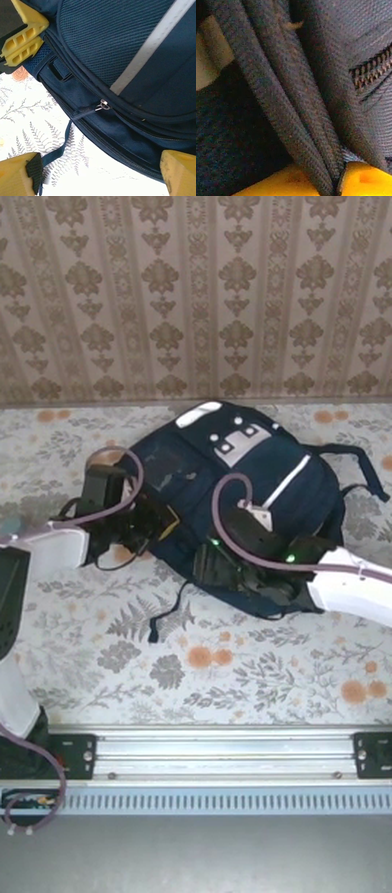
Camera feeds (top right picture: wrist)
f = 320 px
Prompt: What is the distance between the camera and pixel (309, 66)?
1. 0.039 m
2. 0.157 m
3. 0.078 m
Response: 3

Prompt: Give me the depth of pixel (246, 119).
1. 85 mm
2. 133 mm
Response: 1

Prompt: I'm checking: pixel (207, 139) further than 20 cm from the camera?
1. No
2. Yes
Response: 1

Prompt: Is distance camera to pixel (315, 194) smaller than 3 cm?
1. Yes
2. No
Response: 2

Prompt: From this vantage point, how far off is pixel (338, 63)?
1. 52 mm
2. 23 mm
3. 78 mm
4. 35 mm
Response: 3

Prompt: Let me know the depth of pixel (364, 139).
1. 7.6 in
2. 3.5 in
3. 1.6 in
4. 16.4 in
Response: 2

